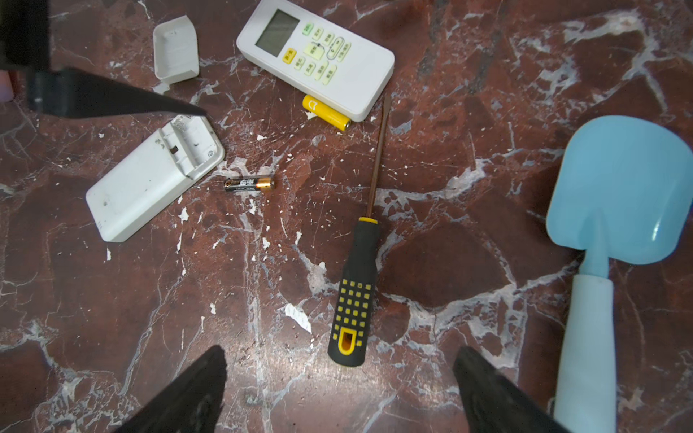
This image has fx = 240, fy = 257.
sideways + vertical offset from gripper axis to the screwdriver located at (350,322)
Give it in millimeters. In the tool frame, pointing the fingers straight at the screwdriver located at (350,322) calls for a shift of 10 millimeters right and 42 millimeters down.
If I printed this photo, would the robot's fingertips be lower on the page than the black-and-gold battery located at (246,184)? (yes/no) Yes.
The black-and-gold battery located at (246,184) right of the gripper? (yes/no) no
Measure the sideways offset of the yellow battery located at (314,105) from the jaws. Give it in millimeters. For the fingers to line up with the yellow battery located at (314,105), the hand should shift 17 millimeters left.
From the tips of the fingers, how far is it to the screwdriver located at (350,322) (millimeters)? The gap between the jaw tips and the screwdriver located at (350,322) is about 68 millimeters.
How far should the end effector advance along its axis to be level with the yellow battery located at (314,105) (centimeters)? The along-axis distance from the fingertips to the yellow battery located at (314,105) works out to 15.8 centimeters.
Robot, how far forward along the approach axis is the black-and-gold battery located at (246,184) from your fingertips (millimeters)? Only counting the approach direction, the black-and-gold battery located at (246,184) is forward of the fingertip plane by 132 millimeters.
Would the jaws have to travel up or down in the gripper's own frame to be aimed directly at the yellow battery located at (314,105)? In the end effector's frame, pointing straight at the yellow battery located at (314,105) requires the gripper to move up.
